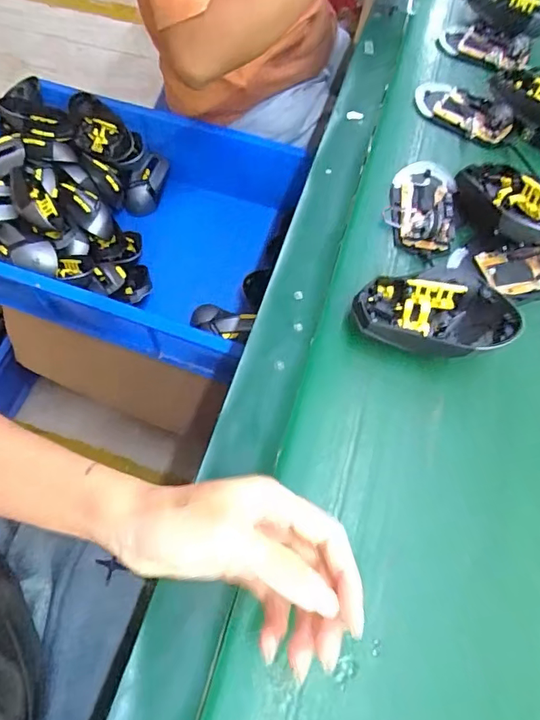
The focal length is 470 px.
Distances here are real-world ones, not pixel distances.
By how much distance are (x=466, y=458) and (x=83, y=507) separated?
0.881 ft

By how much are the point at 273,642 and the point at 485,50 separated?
2.126 ft

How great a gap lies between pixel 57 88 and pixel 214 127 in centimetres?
28.5

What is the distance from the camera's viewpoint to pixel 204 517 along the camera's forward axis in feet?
0.832

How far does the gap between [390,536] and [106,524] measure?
0.190 m

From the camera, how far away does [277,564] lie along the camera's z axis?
9.97 inches

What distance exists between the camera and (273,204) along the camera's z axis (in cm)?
84.9

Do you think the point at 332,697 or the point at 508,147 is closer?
the point at 332,697

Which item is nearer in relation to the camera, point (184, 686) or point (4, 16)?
point (184, 686)

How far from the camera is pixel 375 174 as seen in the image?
0.466 meters

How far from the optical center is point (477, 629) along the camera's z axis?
1.053ft

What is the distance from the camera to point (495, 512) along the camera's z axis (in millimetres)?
352

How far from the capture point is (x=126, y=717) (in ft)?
0.920

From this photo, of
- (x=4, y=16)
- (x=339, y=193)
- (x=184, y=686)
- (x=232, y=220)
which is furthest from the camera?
(x=4, y=16)

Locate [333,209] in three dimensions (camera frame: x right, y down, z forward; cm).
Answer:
(6.1, -14.6, 44.2)

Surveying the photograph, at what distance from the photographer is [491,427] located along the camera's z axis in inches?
14.67

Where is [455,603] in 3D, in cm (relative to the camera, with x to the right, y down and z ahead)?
(11.9, 15.6, 32.6)

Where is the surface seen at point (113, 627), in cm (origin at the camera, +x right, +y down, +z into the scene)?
(-12.8, 21.3, 39.1)

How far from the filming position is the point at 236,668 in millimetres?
296

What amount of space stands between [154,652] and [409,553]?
174mm

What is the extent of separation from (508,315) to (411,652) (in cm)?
23.9

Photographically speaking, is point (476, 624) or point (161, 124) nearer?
point (476, 624)

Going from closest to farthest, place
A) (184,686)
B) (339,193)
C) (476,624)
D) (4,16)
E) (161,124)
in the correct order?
(184,686) → (476,624) → (339,193) → (161,124) → (4,16)
